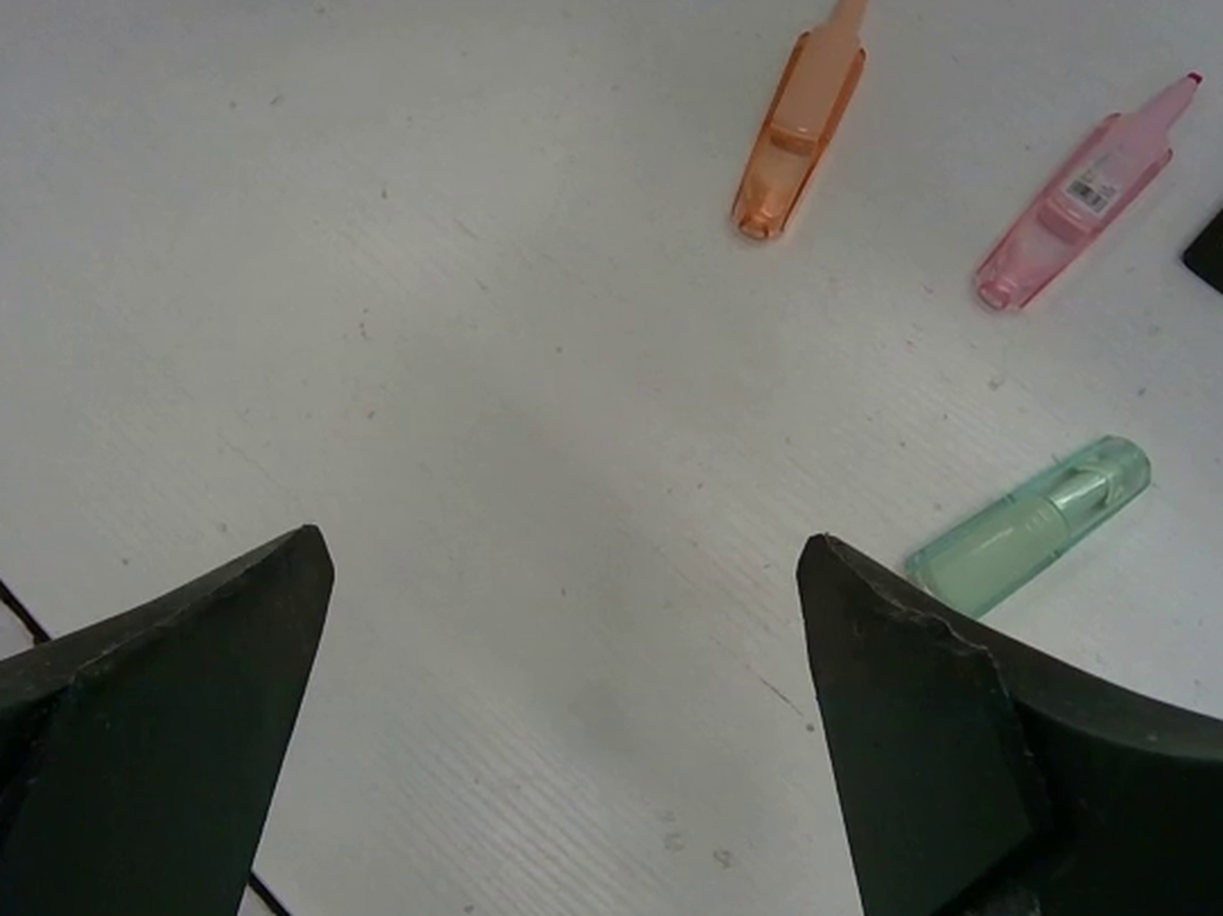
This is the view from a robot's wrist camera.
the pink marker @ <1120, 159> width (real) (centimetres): 2.5
